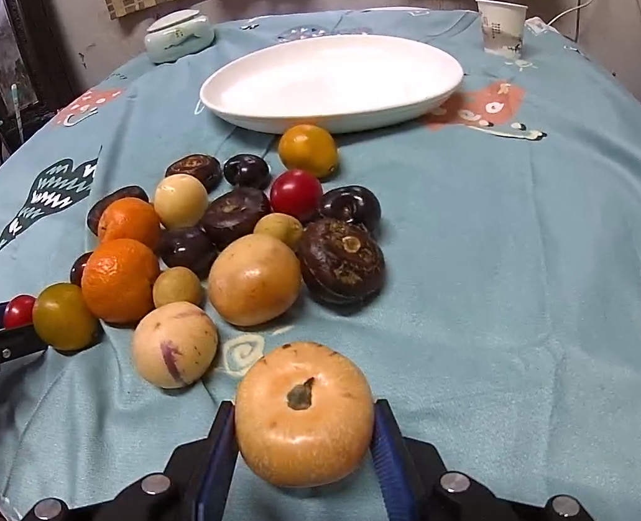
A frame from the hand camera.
distance camera the paper cup at (500, 27)
Tell me briefly.
I'd estimate 15.6 in.
distance camera the pale orange round fruit at (304, 429)
Tell me briefly.
I'd estimate 3.9 in.
distance camera the spot at pixel (33, 48)
Tell me briefly.
I'd estimate 43.0 in.
distance camera the spot at pixel (71, 216)
Tell me briefly.
I'd estimate 11.3 in.
distance camera the spot at pixel (65, 92)
Tell me briefly.
I'd estimate 51.4 in.
distance camera the spot at pixel (481, 440)
Tell me briefly.
I'd estimate 4.9 in.
